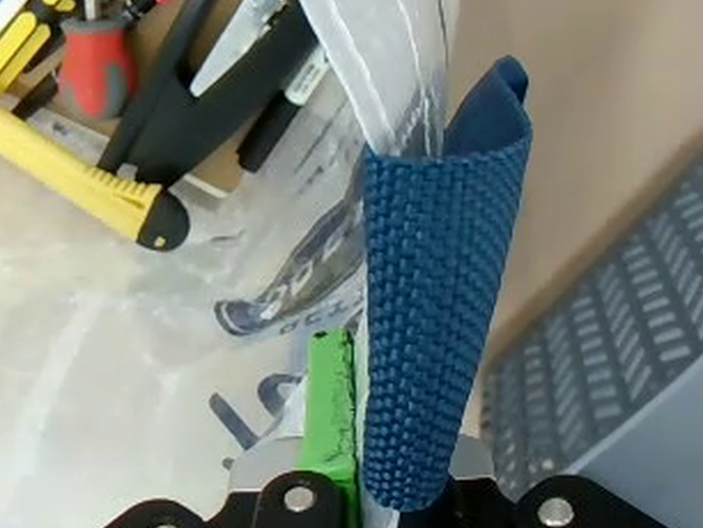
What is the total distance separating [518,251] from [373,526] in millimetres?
313

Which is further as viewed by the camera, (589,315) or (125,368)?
(589,315)

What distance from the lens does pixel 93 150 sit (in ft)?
1.164

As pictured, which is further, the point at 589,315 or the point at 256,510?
the point at 589,315

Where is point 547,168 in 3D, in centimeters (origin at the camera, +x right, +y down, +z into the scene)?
(9.3, -4.4, 38.2)

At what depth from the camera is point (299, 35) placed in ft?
1.026

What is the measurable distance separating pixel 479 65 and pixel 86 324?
0.205 m

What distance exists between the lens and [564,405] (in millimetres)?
338

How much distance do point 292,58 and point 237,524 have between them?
0.791 ft

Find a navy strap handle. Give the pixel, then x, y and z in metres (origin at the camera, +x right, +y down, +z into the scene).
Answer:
(442,299), at (0.010, 0.004, 0.087)

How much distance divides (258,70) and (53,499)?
18.6 cm

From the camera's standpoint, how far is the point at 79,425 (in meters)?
0.227

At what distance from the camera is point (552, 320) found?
15.88 inches

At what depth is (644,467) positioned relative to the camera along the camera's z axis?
46.0 cm

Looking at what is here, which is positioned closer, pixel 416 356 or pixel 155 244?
pixel 416 356

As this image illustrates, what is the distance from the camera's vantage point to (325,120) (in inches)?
13.32

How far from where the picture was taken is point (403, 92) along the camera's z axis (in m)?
0.090

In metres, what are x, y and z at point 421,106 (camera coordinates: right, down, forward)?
(0.008, -0.018, 0.094)
